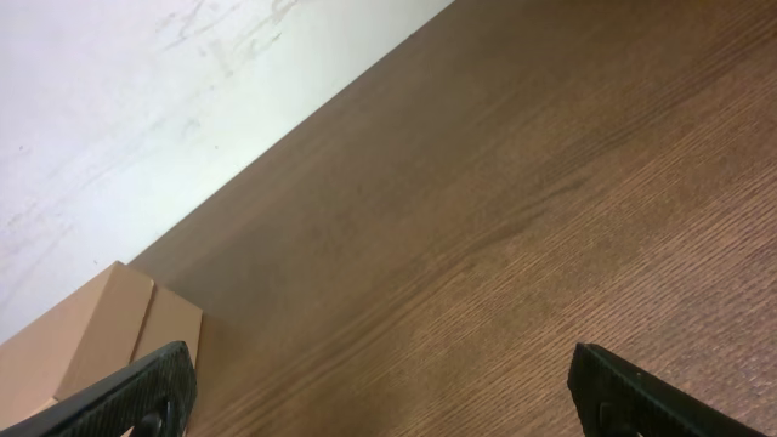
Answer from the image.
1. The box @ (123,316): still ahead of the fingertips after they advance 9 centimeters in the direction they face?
yep
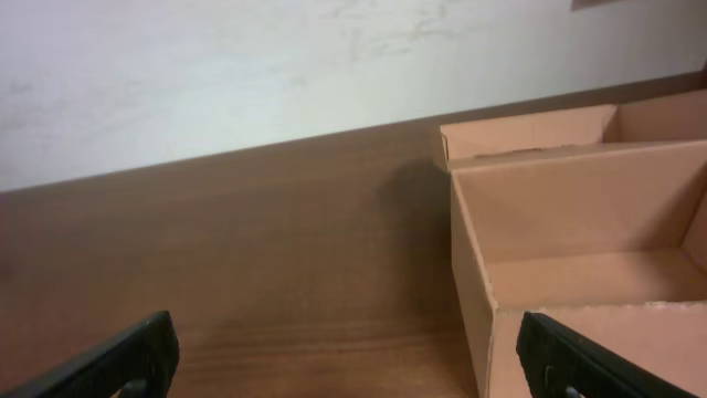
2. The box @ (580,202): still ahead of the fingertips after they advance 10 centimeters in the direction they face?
yep
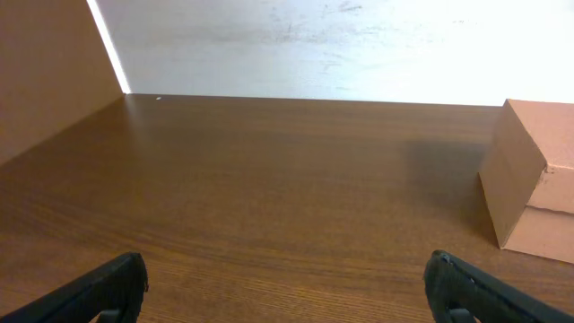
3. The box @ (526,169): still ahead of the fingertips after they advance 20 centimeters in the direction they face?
nope
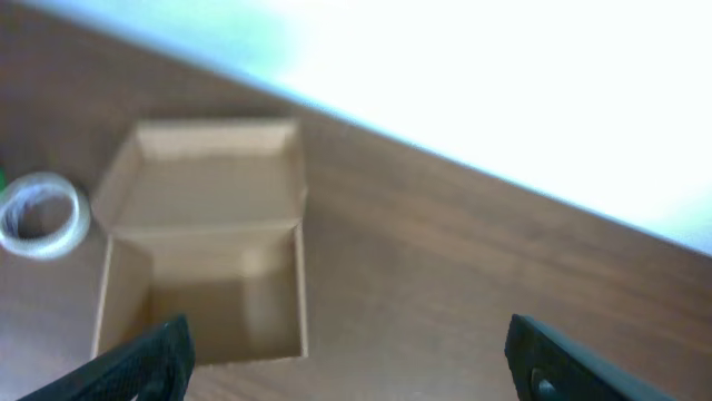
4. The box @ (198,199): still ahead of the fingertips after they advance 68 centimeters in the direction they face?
nope
